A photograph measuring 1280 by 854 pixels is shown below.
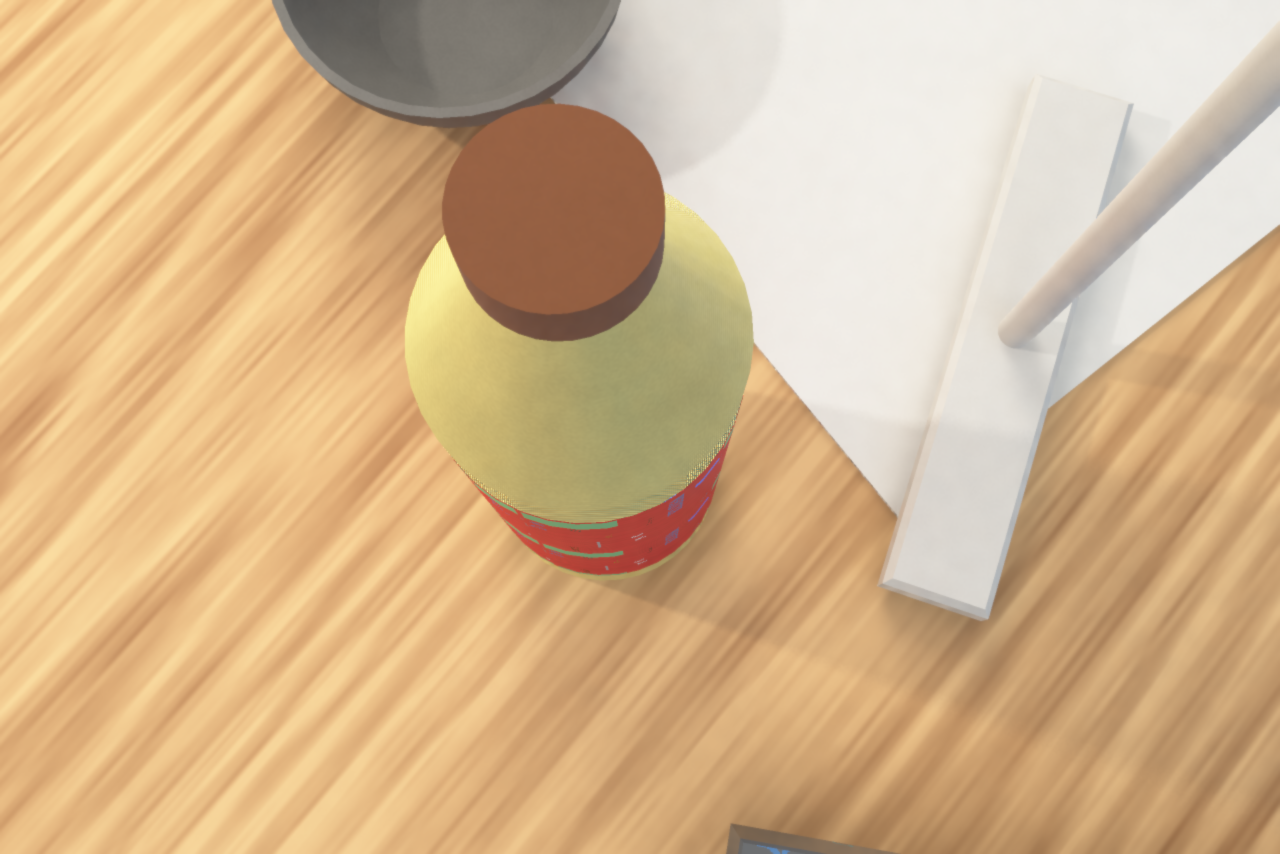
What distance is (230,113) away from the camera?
0.390 metres

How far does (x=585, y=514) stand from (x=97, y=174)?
238 mm

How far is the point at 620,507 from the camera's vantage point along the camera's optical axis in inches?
9.02

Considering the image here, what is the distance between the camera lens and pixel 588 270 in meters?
0.168

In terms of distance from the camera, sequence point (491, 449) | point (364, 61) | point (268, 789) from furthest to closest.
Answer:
point (364, 61), point (268, 789), point (491, 449)

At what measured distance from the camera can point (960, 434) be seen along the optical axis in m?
0.353

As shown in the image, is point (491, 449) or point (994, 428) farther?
point (994, 428)

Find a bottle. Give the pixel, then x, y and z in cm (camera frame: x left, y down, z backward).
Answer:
(586, 392), at (0.8, -0.5, -19.7)

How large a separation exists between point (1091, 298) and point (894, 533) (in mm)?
94

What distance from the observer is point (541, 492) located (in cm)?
22.0

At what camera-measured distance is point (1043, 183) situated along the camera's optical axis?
0.369 meters

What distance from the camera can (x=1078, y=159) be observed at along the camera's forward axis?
0.370 meters

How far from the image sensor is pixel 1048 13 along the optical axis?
39.3 cm

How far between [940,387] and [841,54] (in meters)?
0.111

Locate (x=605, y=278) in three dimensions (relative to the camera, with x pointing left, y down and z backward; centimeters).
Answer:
(0.5, -2.0, -16.8)

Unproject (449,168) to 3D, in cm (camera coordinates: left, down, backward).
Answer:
(5.8, -7.9, -38.6)

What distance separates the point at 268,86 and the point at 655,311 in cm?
24.7
